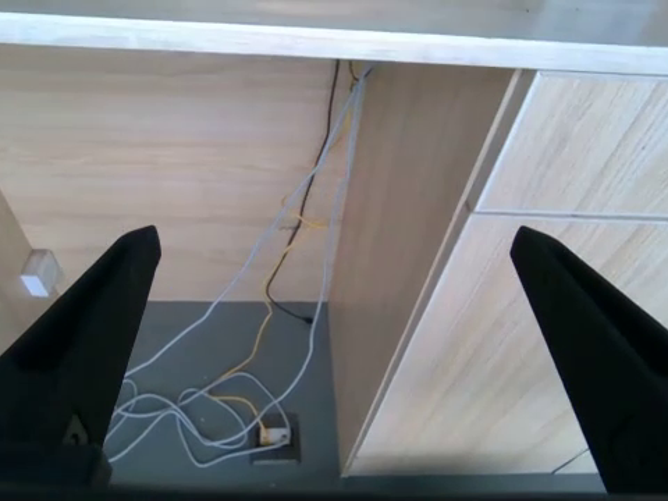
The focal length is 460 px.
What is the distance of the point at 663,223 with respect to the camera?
464mm

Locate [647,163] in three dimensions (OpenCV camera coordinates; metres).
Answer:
(0.260, -0.072, 0.408)

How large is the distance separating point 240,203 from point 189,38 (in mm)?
785

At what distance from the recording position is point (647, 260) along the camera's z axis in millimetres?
507

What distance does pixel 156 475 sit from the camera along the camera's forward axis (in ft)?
3.405

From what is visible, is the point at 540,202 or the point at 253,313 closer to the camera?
the point at 540,202

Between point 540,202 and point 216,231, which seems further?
point 216,231

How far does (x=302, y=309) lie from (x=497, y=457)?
0.617 meters

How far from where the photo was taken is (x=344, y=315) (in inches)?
41.72

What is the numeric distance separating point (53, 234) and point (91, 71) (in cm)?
46.4

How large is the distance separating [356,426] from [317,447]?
27.8 centimetres

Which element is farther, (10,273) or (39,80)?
(10,273)

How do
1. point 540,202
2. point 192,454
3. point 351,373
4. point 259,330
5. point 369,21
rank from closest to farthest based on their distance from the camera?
point 369,21, point 540,202, point 351,373, point 192,454, point 259,330

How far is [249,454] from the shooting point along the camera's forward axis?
1.078 metres

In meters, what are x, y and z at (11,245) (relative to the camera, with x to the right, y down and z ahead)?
(-0.738, -0.010, 1.039)

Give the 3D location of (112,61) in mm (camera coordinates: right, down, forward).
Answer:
(-394, -334, 824)

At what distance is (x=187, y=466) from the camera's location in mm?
1052

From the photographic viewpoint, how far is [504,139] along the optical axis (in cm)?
37.9

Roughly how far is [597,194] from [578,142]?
0.228ft

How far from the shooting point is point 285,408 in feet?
3.783

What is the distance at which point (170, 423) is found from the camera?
1104 millimetres

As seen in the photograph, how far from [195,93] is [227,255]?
442mm

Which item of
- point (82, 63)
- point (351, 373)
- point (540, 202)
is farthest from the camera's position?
point (351, 373)
